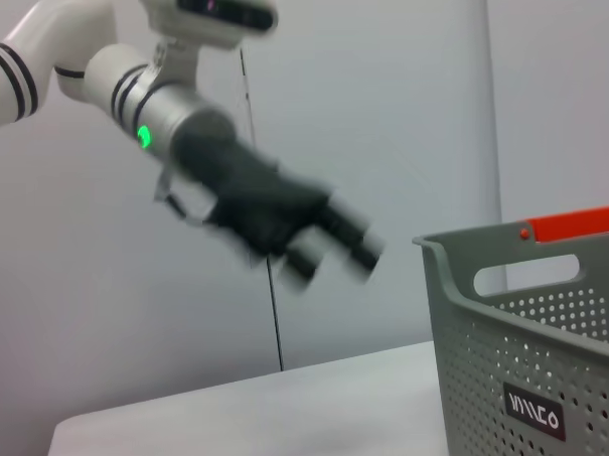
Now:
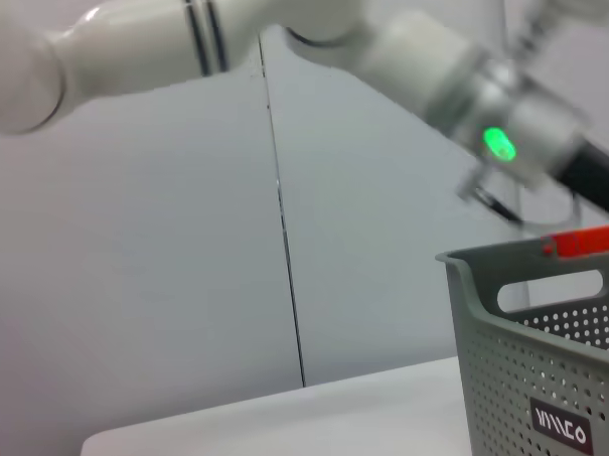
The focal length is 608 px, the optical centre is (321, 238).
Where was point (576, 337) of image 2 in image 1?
[551, 322]
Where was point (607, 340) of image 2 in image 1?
[583, 325]
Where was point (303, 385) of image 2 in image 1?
[280, 368]
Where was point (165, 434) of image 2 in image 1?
[138, 419]
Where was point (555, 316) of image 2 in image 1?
[531, 300]
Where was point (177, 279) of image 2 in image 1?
[151, 262]
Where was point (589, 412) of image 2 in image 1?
[562, 397]
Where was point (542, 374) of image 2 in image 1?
[515, 359]
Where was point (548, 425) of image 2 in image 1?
[521, 410]
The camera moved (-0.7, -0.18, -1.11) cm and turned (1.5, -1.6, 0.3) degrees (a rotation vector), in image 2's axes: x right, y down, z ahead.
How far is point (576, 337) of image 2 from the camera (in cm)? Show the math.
In image 1: (551, 322)
Lens distortion: small
Without the rotation = (551, 322) rotated by (-1.5, 1.6, -0.3) degrees = (572, 338)
Shift in x = 572 - 576 = -4 px, too small to triangulate
Depth by eye ≈ 57.2 cm
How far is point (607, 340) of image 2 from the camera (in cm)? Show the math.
In image 1: (583, 325)
Lens distortion: small
Without the rotation = (583, 325) rotated by (-1.5, 1.6, -0.3) degrees = (605, 341)
Shift in x = 605 - 607 = -2 px, too small to triangulate
Depth by eye ≈ 57.8 cm
